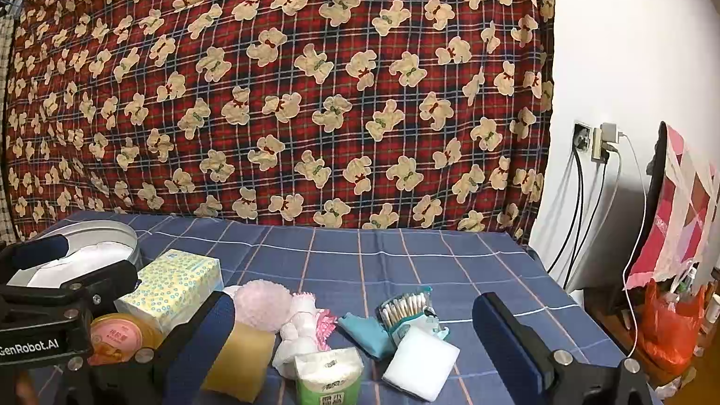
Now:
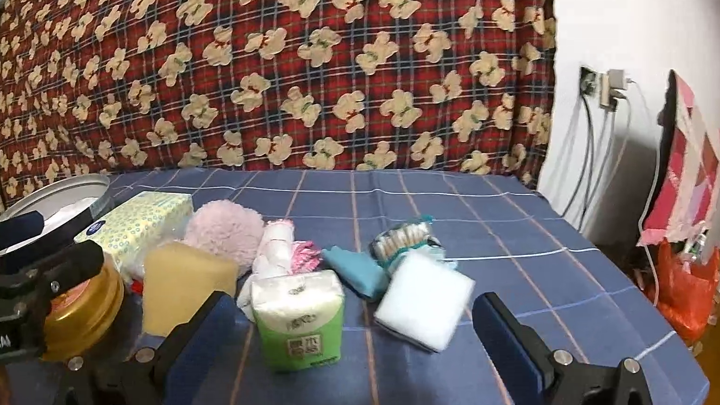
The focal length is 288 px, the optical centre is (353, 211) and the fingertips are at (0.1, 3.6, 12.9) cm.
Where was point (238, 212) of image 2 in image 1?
[273, 291]
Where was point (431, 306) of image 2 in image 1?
[426, 369]
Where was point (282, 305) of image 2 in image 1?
[321, 376]
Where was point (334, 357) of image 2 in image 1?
out of view
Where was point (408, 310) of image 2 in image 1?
[409, 373]
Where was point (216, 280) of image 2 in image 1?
[261, 352]
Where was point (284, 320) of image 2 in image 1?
[321, 385]
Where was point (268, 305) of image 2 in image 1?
[310, 376]
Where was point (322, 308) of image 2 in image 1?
[348, 376]
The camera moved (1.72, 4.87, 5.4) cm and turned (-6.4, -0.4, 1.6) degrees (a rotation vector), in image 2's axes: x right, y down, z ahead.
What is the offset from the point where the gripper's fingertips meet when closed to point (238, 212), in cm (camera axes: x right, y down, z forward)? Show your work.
Same point in image 1: (273, 291)
Lens distortion: too large to triangulate
Depth by eye ≈ 21.3 cm
Right of the camera ≈ -8.9 cm
Down from the camera ≈ 0.1 cm
From the fingertips = (right, down, depth) - fingertips = (-8.9, 0.1, 21.3) - (0.1, 3.6, 12.9) = (-9.0, -3.5, 8.4) cm
Is that point where the fingertips would close? no
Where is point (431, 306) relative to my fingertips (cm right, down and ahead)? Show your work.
Same point in image 1: (426, 369)
Lens distortion: too large to triangulate
Depth by eye ≈ 17.7 cm
Right of the camera ≈ 5.1 cm
Down from the camera ≈ 6.2 cm
From the fingertips = (right, down, depth) - fingertips = (5.1, 6.2, 17.7) - (0.1, 3.6, 12.9) = (5.0, 2.6, 4.8) cm
Is that point where the fingertips would close? no
